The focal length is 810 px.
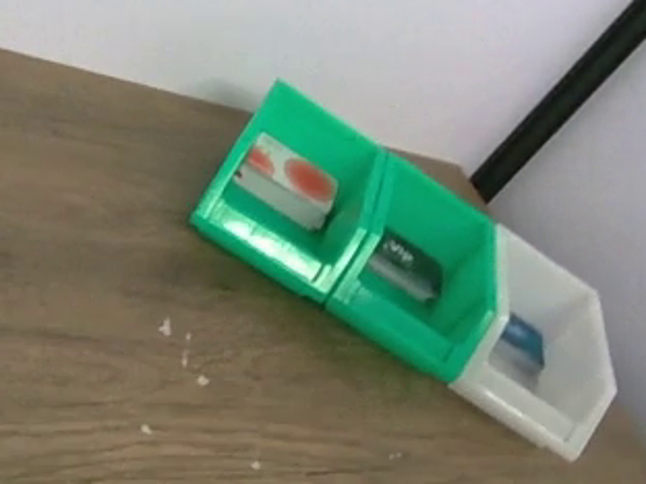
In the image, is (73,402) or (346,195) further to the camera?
(346,195)

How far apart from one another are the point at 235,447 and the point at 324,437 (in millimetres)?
76

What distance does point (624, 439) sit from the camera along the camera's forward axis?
78.8 cm

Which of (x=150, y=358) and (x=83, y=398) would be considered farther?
(x=150, y=358)

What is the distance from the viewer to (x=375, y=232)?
24.61 inches

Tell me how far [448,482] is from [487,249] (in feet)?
0.73

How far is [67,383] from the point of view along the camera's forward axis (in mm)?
469

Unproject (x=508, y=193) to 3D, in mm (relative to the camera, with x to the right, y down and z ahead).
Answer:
(230, -61, 1032)

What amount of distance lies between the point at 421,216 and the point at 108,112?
11.52 inches

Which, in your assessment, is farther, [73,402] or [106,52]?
[106,52]

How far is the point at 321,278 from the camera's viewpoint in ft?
2.02

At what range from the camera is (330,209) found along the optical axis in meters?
0.71

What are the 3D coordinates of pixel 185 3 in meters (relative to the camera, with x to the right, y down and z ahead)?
(-0.121, -0.209, 0.702)

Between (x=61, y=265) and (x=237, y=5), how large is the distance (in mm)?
314

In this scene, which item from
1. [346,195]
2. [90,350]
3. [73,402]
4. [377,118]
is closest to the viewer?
[73,402]

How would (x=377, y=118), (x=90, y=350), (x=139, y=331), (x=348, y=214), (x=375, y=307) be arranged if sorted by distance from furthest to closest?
(x=377, y=118), (x=348, y=214), (x=375, y=307), (x=139, y=331), (x=90, y=350)

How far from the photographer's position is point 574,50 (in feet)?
3.08

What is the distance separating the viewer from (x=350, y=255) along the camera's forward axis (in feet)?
2.03

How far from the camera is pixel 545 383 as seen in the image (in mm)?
748

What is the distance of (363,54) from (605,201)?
32.6 cm

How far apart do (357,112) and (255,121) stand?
0.25 metres

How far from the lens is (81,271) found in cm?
53.7

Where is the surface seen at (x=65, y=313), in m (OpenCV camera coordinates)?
(-0.164, 0.045, 0.504)
